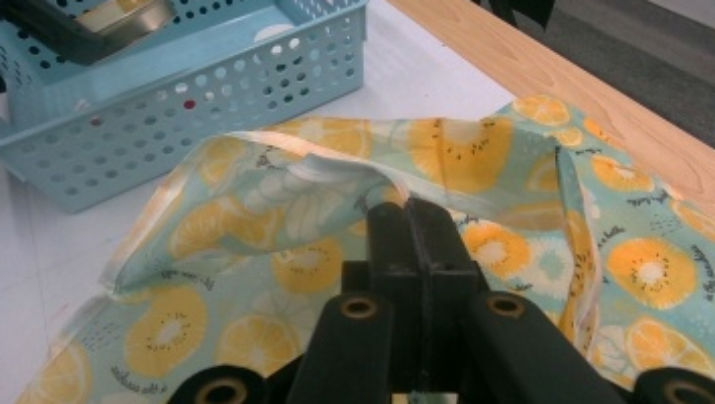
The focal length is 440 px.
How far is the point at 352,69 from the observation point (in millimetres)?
381

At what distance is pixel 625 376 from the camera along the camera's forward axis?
22.9 centimetres

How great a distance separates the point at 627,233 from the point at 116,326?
0.307 metres

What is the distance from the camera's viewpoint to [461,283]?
0.256 ft

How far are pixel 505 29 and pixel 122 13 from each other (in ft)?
1.253

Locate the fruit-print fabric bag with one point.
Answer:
[271,263]

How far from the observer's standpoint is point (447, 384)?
0.264 feet

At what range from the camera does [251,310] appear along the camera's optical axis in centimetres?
25.2

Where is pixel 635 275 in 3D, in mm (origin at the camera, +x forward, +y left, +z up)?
(263, -170, -45)

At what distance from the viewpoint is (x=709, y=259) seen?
0.256 m

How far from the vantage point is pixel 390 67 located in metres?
0.419

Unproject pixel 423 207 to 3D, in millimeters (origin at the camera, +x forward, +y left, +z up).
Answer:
(117, -18, -1)

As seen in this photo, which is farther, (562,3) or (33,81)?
(562,3)

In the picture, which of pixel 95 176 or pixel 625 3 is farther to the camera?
pixel 625 3

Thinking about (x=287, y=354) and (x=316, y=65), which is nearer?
(x=287, y=354)

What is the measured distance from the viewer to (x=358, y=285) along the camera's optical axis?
87 millimetres

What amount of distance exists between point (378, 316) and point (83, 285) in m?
0.303

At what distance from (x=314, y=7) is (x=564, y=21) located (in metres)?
1.447
